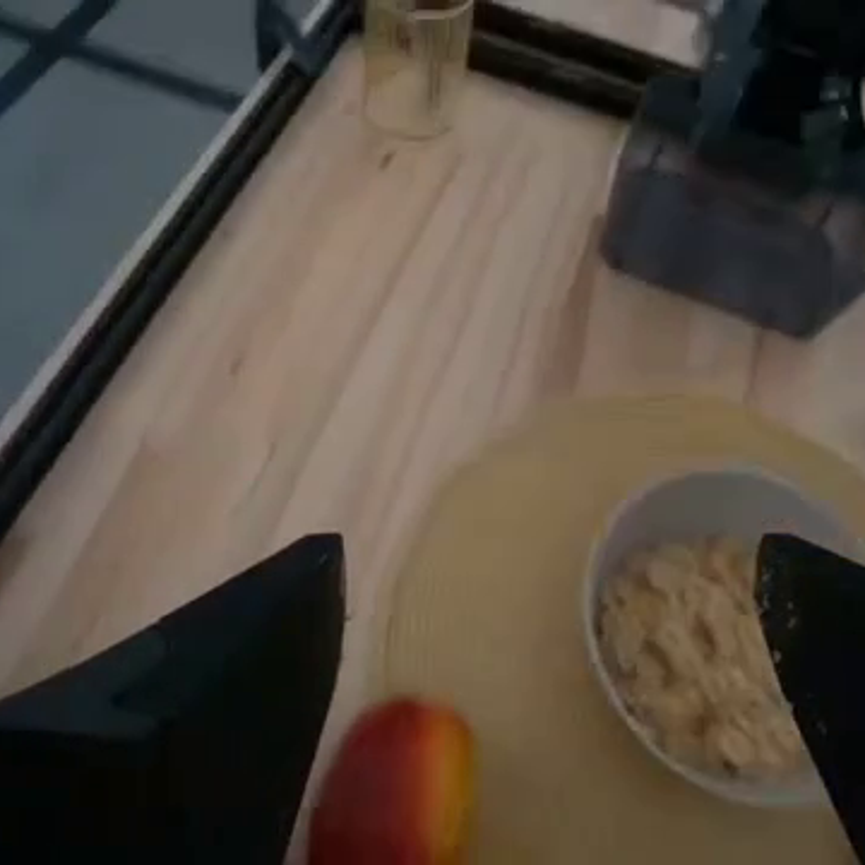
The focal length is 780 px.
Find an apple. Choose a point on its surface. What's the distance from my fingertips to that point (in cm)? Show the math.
Where the fingertips would meet: pixel (569, 575), depth ≈ 11.0 cm
Apple: pixel (392, 782), depth ≈ 32.2 cm
Forward = object depth − fingertip depth = 32.2 − 11.0 = 21.2 cm
Right of the fingertips ≈ -5.4 cm
Down from the fingertips ≈ 12.3 cm
Total distance = √(forward² + right² + down²) = √(21.2² + (-5.4)² + 12.3²) = 25.1 cm
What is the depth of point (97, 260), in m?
1.550
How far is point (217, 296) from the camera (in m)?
0.509
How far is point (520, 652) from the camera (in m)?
0.424
